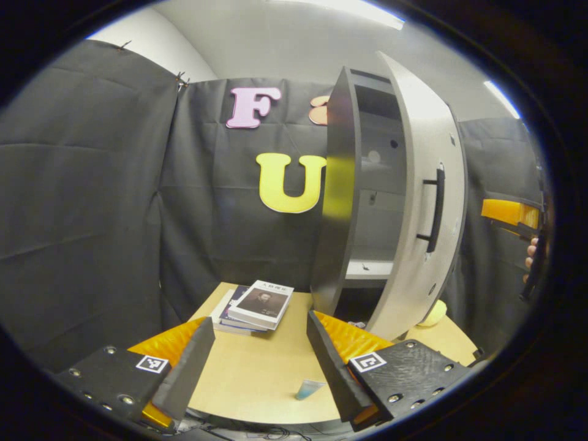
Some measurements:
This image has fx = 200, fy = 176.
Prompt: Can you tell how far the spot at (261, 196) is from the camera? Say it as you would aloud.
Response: ninety-three centimetres

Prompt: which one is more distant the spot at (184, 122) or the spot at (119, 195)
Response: the spot at (184, 122)

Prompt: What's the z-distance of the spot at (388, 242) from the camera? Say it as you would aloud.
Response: seventy-eight centimetres

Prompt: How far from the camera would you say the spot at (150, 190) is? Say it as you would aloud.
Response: seventy-seven centimetres

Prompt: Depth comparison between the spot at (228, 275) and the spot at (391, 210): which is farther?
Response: the spot at (228, 275)

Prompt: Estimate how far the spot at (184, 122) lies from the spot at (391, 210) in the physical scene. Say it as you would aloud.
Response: one hundred seventeen centimetres

